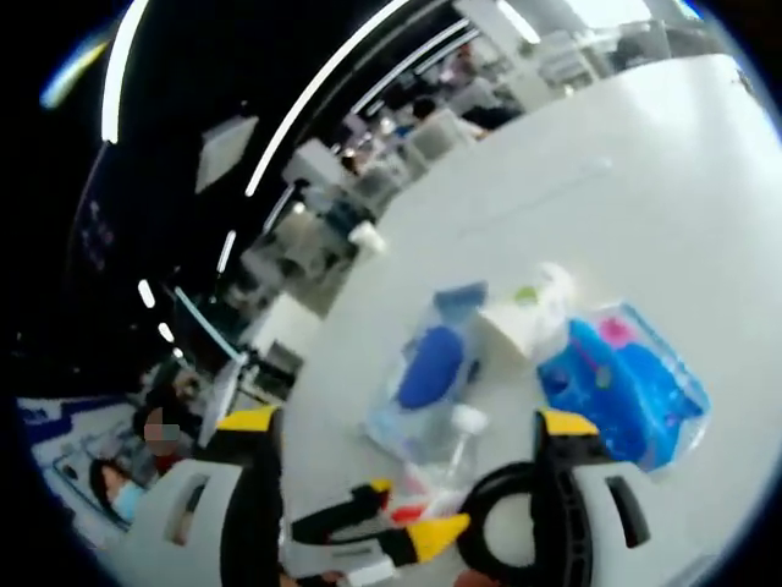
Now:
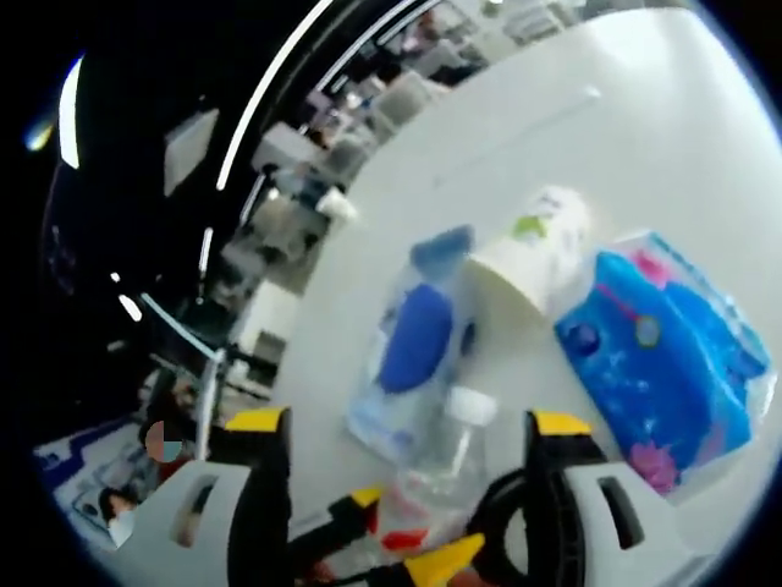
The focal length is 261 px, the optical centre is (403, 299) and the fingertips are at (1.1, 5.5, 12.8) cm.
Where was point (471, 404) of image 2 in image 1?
[470, 418]
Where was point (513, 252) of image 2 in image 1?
[512, 313]
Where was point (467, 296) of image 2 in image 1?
[475, 340]
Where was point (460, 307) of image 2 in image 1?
[469, 347]
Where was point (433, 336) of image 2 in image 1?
[446, 367]
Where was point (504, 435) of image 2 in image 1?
[492, 443]
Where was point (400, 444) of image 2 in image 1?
[410, 447]
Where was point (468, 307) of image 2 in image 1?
[475, 348]
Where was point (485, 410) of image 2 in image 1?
[480, 423]
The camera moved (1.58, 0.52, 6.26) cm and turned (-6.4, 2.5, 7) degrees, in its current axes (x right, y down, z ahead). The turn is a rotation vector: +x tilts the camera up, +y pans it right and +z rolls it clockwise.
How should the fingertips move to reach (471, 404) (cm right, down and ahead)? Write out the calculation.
Same point in image 1: (470, 418)
Lens distortion: too large to triangulate
Depth ≈ 13.5 cm
Right of the camera ≈ 3.8 cm
Down from the camera ≈ 5.9 cm
From the fingertips = (right, down, depth) − fingertips = (3.8, 5.9, 13.5) − (1.1, 5.5, 12.8) = (2.7, 0.4, 0.7) cm
Between the fingers? maybe
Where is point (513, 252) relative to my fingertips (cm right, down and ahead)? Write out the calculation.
Same point in image 1: (512, 313)
Lens distortion: too large to triangulate
Depth ≈ 13.3 cm
Right of the camera ≈ 6.1 cm
Down from the camera ≈ -2.6 cm
From the fingertips = (right, down, depth) − fingertips = (6.1, -2.6, 13.3) − (1.1, 5.5, 12.8) = (5.0, -8.1, 0.5) cm
Between the fingers? no
